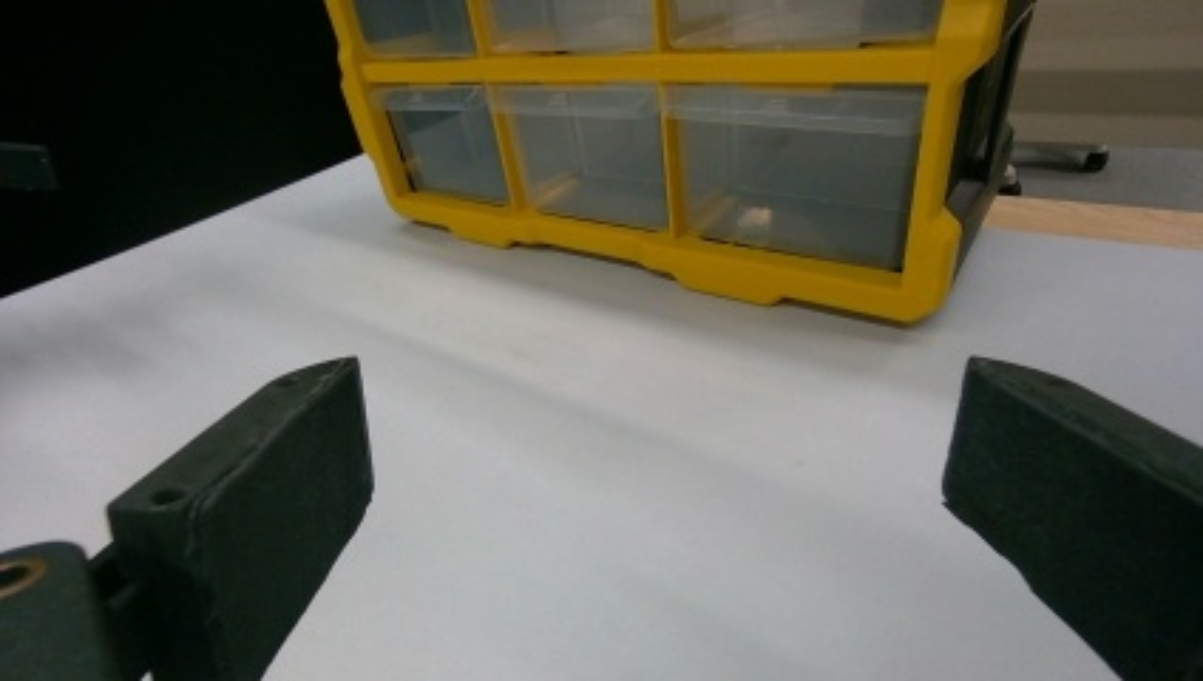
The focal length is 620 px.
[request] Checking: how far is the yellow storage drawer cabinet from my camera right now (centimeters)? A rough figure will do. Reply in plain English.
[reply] 27 cm.
